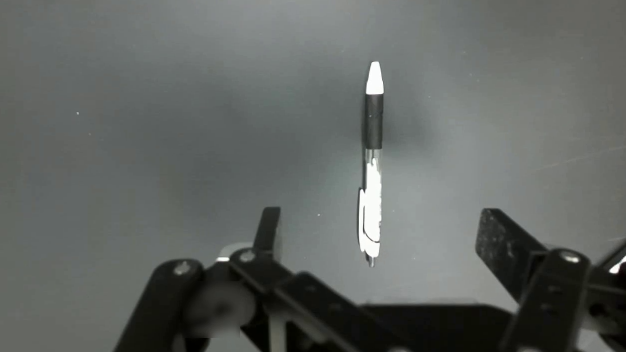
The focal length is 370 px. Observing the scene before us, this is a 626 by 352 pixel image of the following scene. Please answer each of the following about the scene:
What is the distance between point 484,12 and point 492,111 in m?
0.06

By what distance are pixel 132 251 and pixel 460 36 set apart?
0.27m

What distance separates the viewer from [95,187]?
25.6 centimetres

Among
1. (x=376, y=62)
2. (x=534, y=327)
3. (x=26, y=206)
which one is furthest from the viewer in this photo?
(x=26, y=206)

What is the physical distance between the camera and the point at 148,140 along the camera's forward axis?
24.7 cm

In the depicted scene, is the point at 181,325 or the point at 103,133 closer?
the point at 181,325

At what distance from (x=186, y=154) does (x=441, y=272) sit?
20.0 centimetres

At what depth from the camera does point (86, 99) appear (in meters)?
0.24

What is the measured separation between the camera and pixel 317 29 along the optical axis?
8.97 inches

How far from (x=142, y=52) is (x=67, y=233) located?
142mm

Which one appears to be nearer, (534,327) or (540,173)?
(534,327)

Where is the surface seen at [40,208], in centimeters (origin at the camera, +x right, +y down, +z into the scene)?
(-19.4, 2.3, 26.1)

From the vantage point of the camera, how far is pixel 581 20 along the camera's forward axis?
0.736ft

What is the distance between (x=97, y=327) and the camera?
0.28 meters

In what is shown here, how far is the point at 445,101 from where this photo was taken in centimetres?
23.7

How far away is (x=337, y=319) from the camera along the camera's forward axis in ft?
0.27

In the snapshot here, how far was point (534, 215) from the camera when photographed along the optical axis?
25.5 centimetres

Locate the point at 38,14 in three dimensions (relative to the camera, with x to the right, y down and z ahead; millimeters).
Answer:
(-170, -100, 229)

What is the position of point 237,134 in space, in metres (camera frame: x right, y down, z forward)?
(-0.050, -0.028, 0.245)

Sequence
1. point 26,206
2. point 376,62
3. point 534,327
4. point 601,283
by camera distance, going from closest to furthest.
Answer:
point 534,327, point 601,283, point 376,62, point 26,206

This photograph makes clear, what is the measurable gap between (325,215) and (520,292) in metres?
0.14

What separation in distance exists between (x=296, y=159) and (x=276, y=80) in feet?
0.17

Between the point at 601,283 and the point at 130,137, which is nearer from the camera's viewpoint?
the point at 601,283
